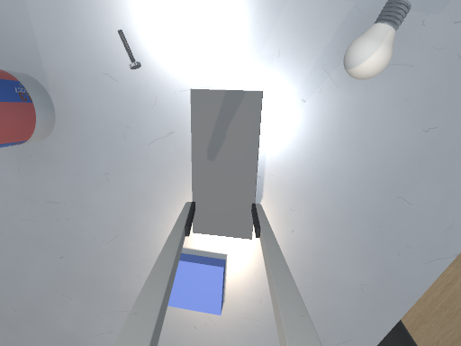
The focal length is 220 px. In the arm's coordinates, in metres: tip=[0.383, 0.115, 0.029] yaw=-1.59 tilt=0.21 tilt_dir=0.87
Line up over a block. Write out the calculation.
Block: at (224, 159)
Going straight down, the gripper lands at: (230, 190)
Offset right in the image ~ -0.004 m
Offset up in the image ~ 0.019 m
Image right, in the arm's axes = (cos(yaw), sin(yaw)) = (cos(-1.59), sin(-1.59)) = (-0.019, -1.000)
Image up, in the arm's axes = (-sin(yaw), cos(yaw)) = (1.000, -0.019)
Move = offset right * image right + offset up * image up = -0.004 * (-0.019, -1.000) + 0.019 * (1.000, -0.019) = (0.019, 0.004) m
Target = tip + move = (0.383, 0.115) + (0.019, 0.004) = (0.402, 0.119) m
Length of the move = sqrt(0.019**2 + 0.004**2) = 0.019 m
Lined up to begin with (within 0.02 m)? 0.019 < 0.02, so yes
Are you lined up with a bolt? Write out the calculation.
Bolt: at (134, 63)
Going straight down, the gripper lands at: (230, 190)
Offset right in the image ~ -0.068 m
Offset up in the image ~ 0.073 m
Image right, in the arm's axes = (cos(yaw), sin(yaw)) = (cos(-1.59), sin(-1.59)) = (-0.019, -1.000)
Image up, in the arm's axes = (-sin(yaw), cos(yaw)) = (1.000, -0.019)
Move = offset right * image right + offset up * image up = -0.068 * (-0.019, -1.000) + 0.073 * (1.000, -0.019) = (0.074, 0.067) m
Target = tip + move = (0.383, 0.115) + (0.074, 0.067) = (0.457, 0.182) m
Length of the move = sqrt(0.074**2 + 0.067**2) = 0.100 m
Lined up (within 0.02 m)? 0.100 >= 0.02, so no
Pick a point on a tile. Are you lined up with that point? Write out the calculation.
Tile: at (199, 284)
Going straight down, the gripper lands at: (230, 190)
Offset right in the image ~ -0.024 m
Offset up in the image ~ -0.090 m
Image right, in the arm's axes = (cos(yaw), sin(yaw)) = (cos(-1.59), sin(-1.59)) = (-0.019, -1.000)
Image up, in the arm's axes = (-sin(yaw), cos(yaw)) = (1.000, -0.019)
Move = offset right * image right + offset up * image up = -0.024 * (-0.019, -1.000) + (-0.090) * (1.000, -0.019) = (-0.090, 0.026) m
Target = tip + move = (0.383, 0.115) + (-0.090, 0.026) = (0.293, 0.141) m
Length of the move = sqrt((-0.090)**2 + 0.026**2) = 0.094 m
Lined up (within 0.02 m)? 0.094 >= 0.02, so no
